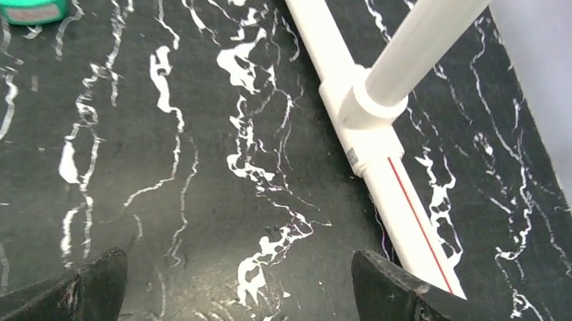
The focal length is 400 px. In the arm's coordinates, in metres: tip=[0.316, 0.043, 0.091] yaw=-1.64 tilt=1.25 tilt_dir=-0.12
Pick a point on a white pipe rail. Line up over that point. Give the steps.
White pipe rail: at (362, 94)
Spot straight below the gripper: (220, 295)
Offset right in the picture ≈ 0.073 m
Offset up in the picture ≈ 0.106 m
Picture right, in the arm's axes = (cos(yaw), sin(yaw)) = (cos(-1.64), sin(-1.64)) = (-0.069, -0.998)
Picture up, in the arm's axes = (-sin(yaw), cos(yaw)) = (0.998, -0.069)
Move = offset right × picture right + offset up × picture up = 0.073 × (-0.069, -0.998) + 0.106 × (0.998, -0.069) = (0.101, -0.080) m
Target = tip + move = (0.316, 0.043) + (0.101, -0.080) = (0.417, -0.037) m
Length of the move = √(0.101² + (-0.080)²) = 0.129 m
Already lined up (within 0.02 m)? 0.129 ≥ 0.02, so no
